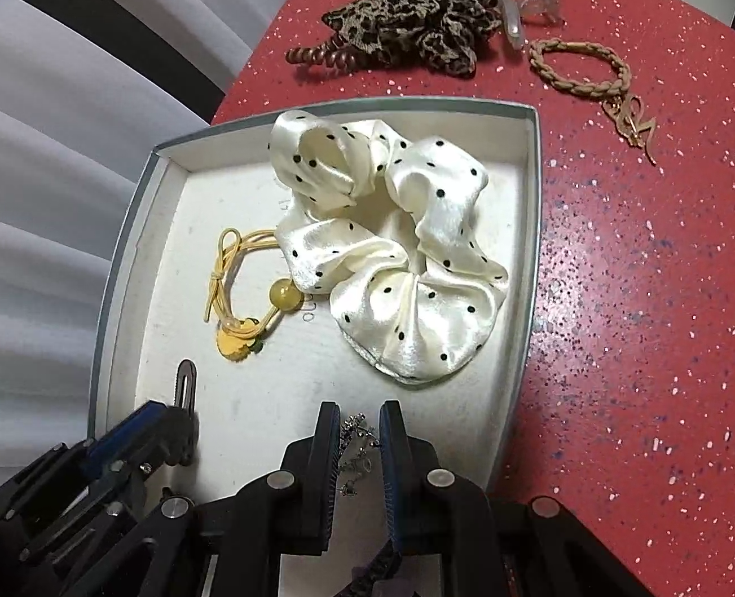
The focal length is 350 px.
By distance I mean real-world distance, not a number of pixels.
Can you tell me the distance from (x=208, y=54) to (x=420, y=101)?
436 millimetres

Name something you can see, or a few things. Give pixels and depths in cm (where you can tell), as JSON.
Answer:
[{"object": "braided bracelet", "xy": [581, 66]}, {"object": "cream polka-dot scrunchie", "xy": [395, 246], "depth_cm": 11.5}, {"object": "red table", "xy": [648, 336], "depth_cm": 10.0}, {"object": "brown coil tie", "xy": [318, 54]}, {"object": "leopard scrunchie", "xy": [417, 9]}, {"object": "yellow hair tie", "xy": [248, 291]}]

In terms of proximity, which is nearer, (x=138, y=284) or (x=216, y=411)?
(x=216, y=411)

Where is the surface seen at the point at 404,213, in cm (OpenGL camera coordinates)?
(1.3, 2.9, -11.8)

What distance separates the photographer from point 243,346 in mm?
145

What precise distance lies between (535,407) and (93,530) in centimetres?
16.3

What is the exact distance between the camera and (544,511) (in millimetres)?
58

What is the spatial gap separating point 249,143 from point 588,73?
18.5 cm

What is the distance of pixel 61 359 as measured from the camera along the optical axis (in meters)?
0.237

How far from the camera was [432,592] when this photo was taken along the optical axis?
9.9cm

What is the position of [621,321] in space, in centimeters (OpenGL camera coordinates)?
(9.6, -0.6, -10.6)

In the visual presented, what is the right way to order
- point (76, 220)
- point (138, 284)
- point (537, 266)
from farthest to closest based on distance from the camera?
point (76, 220) > point (138, 284) > point (537, 266)

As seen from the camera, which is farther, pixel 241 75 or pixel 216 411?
pixel 241 75

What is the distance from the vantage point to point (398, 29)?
0.138 metres

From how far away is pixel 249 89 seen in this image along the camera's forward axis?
8.15 inches

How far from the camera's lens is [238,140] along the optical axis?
6.28 inches

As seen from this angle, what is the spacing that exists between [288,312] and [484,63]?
164 mm

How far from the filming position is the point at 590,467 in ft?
0.322
